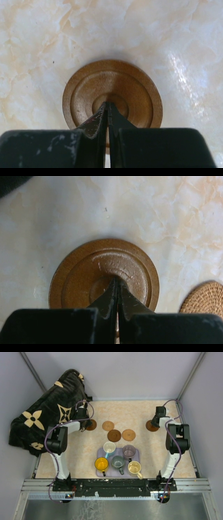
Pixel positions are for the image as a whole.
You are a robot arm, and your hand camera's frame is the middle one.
the table at pixel (x=165, y=205) distance to camera: 163 millimeters
further back: the surface at (x=176, y=201) or the surface at (x=27, y=301): The surface at (x=176, y=201)
the surface at (x=4, y=258) z distance from camera: 128 millimeters
the surface at (x=78, y=298) distance to camera: 144 millimeters
depth to the surface at (x=16, y=255): 130 millimeters
sensor-to-surface at (x=20, y=222) distance: 128 millimeters
the surface at (x=193, y=296) distance from lens: 183 millimeters
the table at pixel (x=165, y=205) ↔ the surface at (x=20, y=222) distance: 142 millimeters
